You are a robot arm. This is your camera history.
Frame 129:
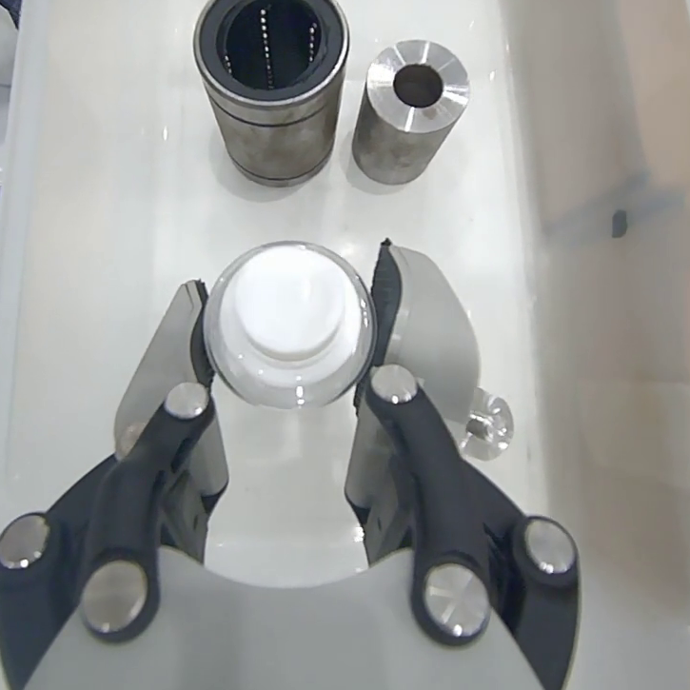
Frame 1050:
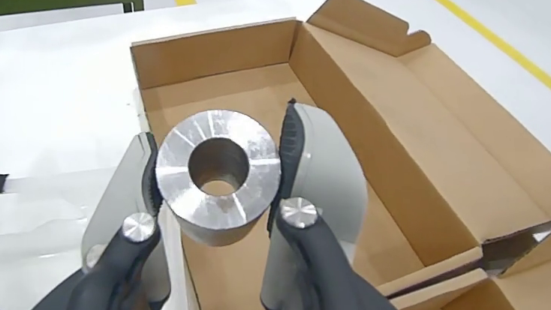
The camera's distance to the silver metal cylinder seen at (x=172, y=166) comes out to 10.9 cm.
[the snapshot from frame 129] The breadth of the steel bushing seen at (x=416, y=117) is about 3.5 cm.
